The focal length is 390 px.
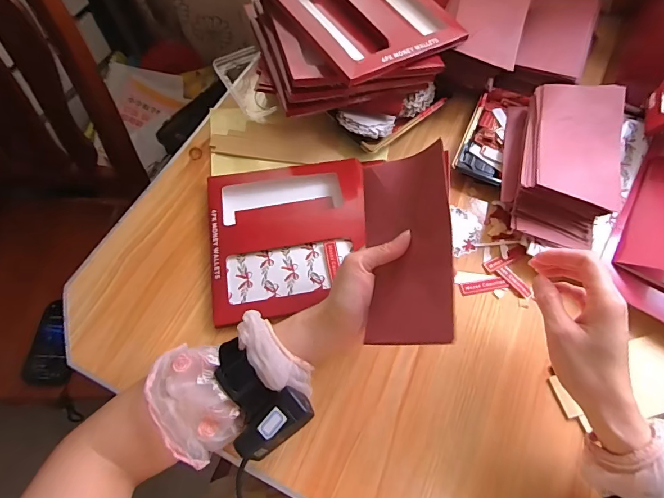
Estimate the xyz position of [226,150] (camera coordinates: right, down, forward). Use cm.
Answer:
(-14.7, -13.6, 54.4)

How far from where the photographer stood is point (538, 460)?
37.9 centimetres

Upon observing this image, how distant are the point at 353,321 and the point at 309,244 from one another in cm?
13.2

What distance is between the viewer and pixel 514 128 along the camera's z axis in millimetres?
536

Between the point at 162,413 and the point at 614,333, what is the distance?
1.222ft

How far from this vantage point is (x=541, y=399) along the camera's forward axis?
40.3cm

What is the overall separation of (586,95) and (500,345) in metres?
0.343

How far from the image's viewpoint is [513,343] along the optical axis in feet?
1.412

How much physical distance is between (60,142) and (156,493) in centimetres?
68.9

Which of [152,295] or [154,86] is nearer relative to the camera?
[152,295]

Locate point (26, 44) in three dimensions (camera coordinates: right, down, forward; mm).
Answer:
(-482, -322, 619)

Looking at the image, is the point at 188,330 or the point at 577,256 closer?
the point at 577,256

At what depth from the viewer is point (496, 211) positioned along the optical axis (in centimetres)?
50.1

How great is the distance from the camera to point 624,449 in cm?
29.8

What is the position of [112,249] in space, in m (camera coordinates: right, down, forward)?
(-0.270, 0.001, 0.482)

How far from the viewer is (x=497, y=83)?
556 mm

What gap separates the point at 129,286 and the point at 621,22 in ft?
2.760

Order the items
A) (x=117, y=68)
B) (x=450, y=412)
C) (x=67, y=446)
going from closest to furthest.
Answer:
(x=67, y=446)
(x=450, y=412)
(x=117, y=68)

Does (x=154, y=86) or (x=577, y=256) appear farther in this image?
(x=154, y=86)

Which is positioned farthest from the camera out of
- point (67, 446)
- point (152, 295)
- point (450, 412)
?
point (152, 295)

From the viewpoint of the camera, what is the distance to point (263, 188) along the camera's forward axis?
0.509 meters

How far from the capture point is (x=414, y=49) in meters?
0.471

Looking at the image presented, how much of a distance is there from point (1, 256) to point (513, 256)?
3.175ft
